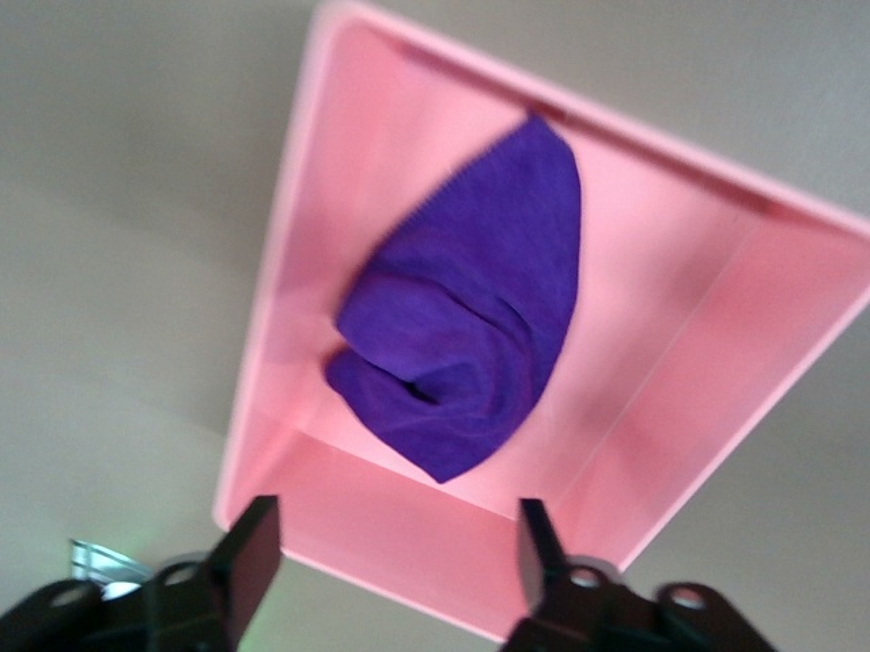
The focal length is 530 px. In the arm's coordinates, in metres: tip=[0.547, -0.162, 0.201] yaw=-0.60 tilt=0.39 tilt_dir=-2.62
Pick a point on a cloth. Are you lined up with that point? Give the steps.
Cloth: pixel (454, 318)
Where the gripper would land: (470, 291)
Error right in the picture: about -0.008 m
Error up in the picture: about -0.013 m
Picture right, in the arm's axes = (cos(yaw), sin(yaw)) = (cos(-0.60), sin(-0.60)) = (0.825, -0.565)
Picture up, in the arm's axes = (-sin(yaw), cos(yaw)) = (0.565, 0.825)
Move = error right * picture right + error up * picture up = -0.008 * (0.825, -0.565) + (-0.013) * (0.565, 0.825) = (-0.014, -0.006) m
Target = tip + move = (0.547, -0.162) + (-0.014, -0.006) = (0.533, -0.168) m
Distance to move = sqrt((-0.014)^2 + (-0.006)^2) = 0.015 m
Lined up (within 0.02 m)? 0.015 < 0.02, so yes
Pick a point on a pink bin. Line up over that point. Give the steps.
Pink bin: pixel (723, 277)
Where the gripper would land: (470, 291)
Error right in the picture: about 0.150 m
Error up in the picture: about 0.012 m
Picture right, in the arm's axes = (cos(yaw), sin(yaw)) = (cos(-0.60), sin(-0.60)) = (0.825, -0.565)
Picture up, in the arm's axes = (-sin(yaw), cos(yaw)) = (0.565, 0.825)
Move = error right * picture right + error up * picture up = 0.150 * (0.825, -0.565) + 0.012 * (0.565, 0.825) = (0.131, -0.075) m
Target = tip + move = (0.547, -0.162) + (0.131, -0.075) = (0.678, -0.237) m
Distance to move = sqrt(0.131^2 + (-0.075)^2) = 0.151 m
Lined up before the move (within 0.02 m)? 0.151 >= 0.02, so no
